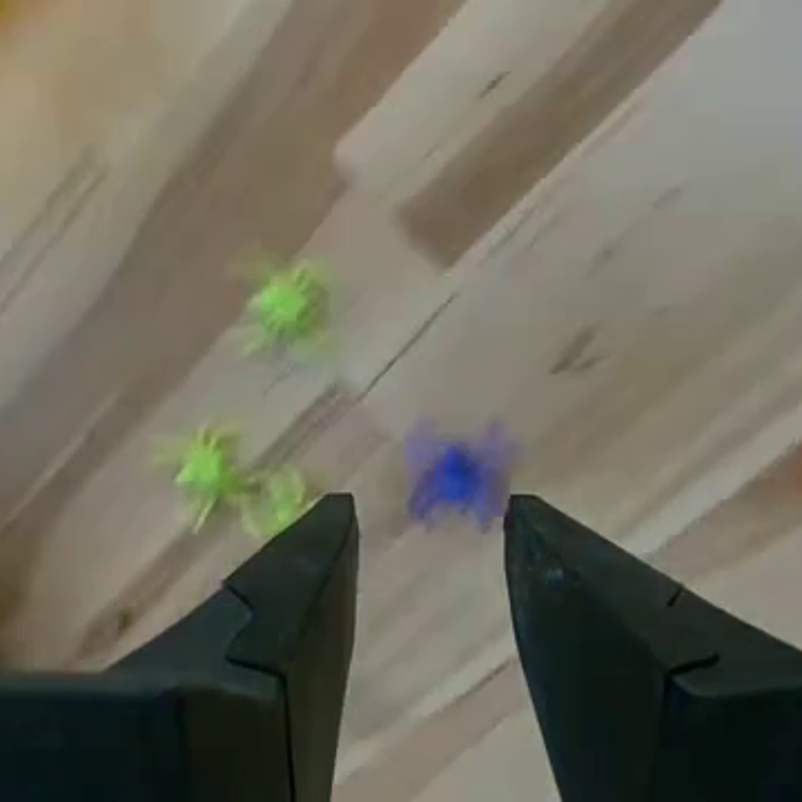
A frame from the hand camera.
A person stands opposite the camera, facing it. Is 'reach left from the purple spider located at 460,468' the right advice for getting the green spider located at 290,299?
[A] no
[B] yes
[A]
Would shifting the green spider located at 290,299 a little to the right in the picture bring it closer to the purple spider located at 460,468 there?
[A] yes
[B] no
[A]
